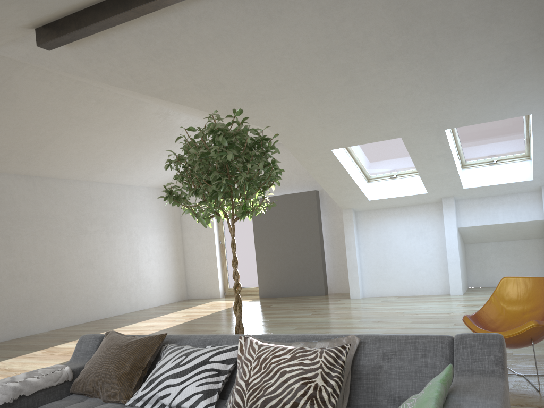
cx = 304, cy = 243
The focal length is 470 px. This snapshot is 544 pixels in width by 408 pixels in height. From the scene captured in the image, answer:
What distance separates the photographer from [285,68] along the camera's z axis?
212 inches

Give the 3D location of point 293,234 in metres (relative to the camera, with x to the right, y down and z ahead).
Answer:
(-0.24, -0.19, 10.24)

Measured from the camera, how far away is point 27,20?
4553 millimetres

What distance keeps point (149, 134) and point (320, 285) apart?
4.52m

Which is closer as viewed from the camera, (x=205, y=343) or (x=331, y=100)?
(x=205, y=343)

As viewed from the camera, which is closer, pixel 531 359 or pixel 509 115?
pixel 531 359

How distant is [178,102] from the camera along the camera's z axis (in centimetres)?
613

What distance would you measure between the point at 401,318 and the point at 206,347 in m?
4.37

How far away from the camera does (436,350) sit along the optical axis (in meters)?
2.07

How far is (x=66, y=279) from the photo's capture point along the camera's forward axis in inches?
346

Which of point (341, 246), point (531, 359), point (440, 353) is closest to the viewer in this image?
point (440, 353)

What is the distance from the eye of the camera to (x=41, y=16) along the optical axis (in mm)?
4555

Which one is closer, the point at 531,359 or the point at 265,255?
the point at 531,359

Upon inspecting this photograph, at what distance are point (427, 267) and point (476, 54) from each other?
14.3 feet

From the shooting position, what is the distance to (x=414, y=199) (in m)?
8.38

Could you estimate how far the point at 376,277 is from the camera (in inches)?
353

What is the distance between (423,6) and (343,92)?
4.84 feet

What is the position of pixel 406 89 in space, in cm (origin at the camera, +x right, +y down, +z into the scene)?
(121, -182, 558)

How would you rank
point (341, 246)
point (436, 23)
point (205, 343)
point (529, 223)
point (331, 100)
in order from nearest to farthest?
point (205, 343) < point (436, 23) < point (331, 100) < point (529, 223) < point (341, 246)

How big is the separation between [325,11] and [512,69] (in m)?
2.17

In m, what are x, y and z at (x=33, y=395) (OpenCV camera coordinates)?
(-1.44, 0.81, 2.51)

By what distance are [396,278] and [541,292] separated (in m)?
5.12

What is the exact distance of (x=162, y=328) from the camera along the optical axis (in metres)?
7.54
